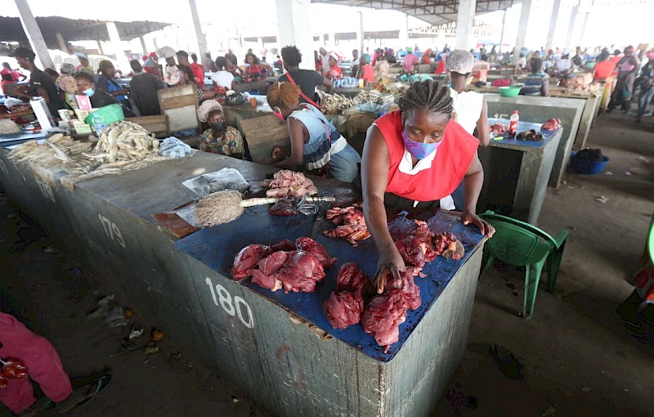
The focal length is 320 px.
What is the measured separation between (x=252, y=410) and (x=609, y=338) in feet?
10.5

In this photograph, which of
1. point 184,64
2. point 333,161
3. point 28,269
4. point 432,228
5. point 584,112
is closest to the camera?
point 432,228

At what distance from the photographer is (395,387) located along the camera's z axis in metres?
1.47

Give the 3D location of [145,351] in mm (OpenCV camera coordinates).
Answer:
(-1734, 1366, 3090)

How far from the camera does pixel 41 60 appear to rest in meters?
11.0

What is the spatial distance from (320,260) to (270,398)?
1.21 metres

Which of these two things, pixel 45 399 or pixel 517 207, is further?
pixel 517 207

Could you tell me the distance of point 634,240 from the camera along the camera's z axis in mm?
4352

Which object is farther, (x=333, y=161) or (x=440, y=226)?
(x=333, y=161)

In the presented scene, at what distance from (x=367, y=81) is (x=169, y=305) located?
7875mm

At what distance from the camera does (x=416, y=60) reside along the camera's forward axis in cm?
1341

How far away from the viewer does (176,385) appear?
277cm

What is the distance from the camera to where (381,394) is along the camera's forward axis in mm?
1366

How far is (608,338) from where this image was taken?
116 inches

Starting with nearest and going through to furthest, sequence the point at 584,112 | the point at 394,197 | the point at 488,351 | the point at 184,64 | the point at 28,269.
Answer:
the point at 394,197
the point at 488,351
the point at 28,269
the point at 584,112
the point at 184,64

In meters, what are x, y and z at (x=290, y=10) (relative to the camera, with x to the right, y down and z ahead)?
(-0.88, -4.81, 7.84)

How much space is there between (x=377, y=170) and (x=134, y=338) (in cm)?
305

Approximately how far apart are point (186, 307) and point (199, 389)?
2.80 feet

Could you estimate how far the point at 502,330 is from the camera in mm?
3082

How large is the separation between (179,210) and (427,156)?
177 cm

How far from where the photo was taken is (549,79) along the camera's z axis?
981 cm

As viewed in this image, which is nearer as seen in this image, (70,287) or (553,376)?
(553,376)

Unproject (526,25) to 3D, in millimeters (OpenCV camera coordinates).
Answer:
(9252, -8457, 14938)
